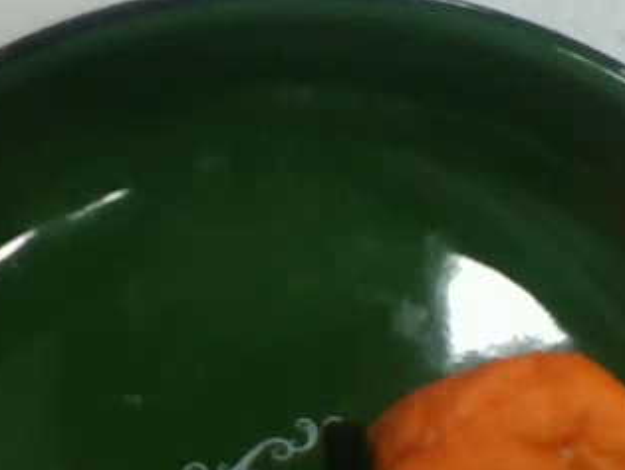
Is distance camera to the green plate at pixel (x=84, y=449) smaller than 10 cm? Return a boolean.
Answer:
False
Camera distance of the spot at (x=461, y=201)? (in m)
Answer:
0.246 m.
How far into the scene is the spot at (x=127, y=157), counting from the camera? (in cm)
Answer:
24.0 cm.
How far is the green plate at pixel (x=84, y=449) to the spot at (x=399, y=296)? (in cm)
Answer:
6.9 cm.
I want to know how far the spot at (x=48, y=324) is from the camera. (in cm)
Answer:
23.8 cm.
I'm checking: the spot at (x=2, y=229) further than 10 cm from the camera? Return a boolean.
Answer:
True
